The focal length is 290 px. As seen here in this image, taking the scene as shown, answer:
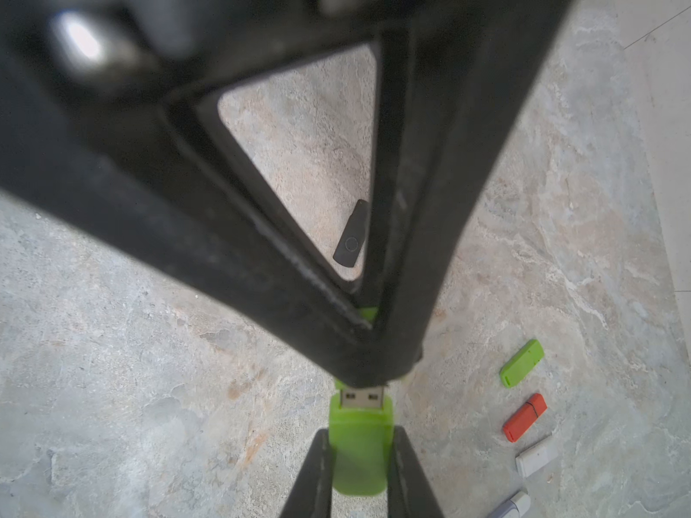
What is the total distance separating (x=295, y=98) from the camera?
0.810 ft

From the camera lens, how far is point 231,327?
0.217 metres

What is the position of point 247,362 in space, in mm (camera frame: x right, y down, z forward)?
(-73, 73, 218)

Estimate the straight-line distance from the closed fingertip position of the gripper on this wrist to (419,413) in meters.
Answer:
0.191

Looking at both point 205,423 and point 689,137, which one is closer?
point 205,423

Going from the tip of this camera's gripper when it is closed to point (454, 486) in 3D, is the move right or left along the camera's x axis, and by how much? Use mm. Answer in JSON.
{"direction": "right", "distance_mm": 98}

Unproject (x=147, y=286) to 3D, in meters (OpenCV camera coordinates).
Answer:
(-0.134, 0.018, 0.204)

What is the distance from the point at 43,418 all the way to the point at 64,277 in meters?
0.080

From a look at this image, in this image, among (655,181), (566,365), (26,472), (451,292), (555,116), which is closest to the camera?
(26,472)

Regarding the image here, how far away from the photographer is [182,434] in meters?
0.202

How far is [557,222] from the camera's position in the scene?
12.87 inches

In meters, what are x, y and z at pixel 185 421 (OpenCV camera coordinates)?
(-0.111, 0.106, 0.203)

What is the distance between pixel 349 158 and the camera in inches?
10.08

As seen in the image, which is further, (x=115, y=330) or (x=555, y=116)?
(x=555, y=116)

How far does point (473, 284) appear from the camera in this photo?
28.6 centimetres

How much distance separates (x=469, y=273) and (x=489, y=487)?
0.648 feet

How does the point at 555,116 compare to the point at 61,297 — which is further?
the point at 555,116

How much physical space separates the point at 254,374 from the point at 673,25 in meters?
0.566

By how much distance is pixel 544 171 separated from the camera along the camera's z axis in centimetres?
32.6

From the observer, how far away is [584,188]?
34.4 cm

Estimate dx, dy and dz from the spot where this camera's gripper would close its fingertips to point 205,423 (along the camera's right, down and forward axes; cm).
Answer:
(-10.4, 5.4, 11.4)

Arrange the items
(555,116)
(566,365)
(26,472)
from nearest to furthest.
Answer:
(26,472), (566,365), (555,116)

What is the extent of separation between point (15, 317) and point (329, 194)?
8.36 inches

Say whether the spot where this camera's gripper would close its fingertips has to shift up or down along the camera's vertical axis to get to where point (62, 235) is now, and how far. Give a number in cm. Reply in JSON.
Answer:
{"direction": "up", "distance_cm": 6.9}

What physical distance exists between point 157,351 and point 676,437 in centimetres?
63.5

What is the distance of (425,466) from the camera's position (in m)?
0.252

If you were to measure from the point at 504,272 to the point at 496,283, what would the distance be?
15 mm
